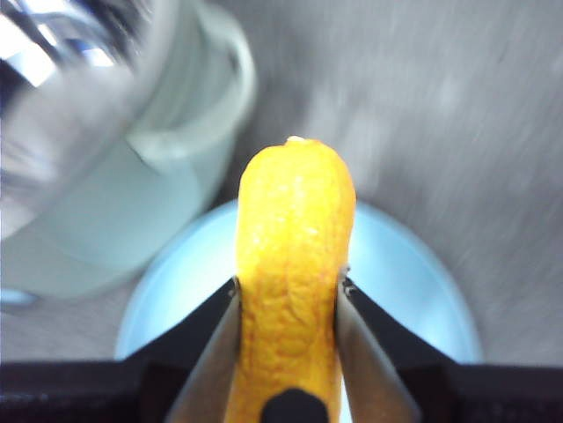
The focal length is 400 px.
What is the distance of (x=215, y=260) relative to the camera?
257 millimetres

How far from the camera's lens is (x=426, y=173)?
10.59 inches

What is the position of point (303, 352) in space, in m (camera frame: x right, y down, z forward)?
(0.004, 0.040, 0.111)

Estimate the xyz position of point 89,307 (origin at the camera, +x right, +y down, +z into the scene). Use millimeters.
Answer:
(-133, 65, 266)

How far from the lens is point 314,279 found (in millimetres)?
113

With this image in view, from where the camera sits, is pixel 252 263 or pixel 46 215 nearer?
pixel 252 263

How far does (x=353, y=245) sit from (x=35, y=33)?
258 millimetres

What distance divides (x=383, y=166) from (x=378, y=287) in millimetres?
83

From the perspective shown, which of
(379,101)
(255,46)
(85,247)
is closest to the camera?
(85,247)

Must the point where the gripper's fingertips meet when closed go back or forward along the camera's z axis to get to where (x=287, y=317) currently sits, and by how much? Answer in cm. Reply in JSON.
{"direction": "back", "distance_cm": 2.3}

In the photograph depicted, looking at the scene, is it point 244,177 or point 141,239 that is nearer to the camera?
point 244,177

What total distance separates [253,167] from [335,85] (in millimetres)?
189

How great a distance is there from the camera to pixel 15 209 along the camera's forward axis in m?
0.15

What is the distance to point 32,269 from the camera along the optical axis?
180 mm

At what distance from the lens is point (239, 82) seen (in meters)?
0.17

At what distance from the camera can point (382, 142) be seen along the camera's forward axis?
27.8cm

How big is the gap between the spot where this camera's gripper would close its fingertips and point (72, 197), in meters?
0.10

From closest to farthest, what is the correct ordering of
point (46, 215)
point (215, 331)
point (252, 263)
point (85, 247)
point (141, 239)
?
point (215, 331) < point (252, 263) < point (46, 215) < point (85, 247) < point (141, 239)

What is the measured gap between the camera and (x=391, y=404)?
0.265 ft

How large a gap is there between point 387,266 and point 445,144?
3.81 inches

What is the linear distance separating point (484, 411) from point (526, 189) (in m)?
0.25

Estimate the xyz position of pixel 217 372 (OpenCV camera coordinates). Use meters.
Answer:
(-0.018, 0.040, 0.099)

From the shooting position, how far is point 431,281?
0.770ft

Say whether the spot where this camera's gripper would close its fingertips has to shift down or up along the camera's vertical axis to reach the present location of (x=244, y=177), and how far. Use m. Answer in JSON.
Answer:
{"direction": "up", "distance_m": 0.037}

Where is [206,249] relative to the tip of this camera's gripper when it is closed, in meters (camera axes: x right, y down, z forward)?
(-0.053, -0.001, 0.121)

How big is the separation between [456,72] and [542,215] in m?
0.12
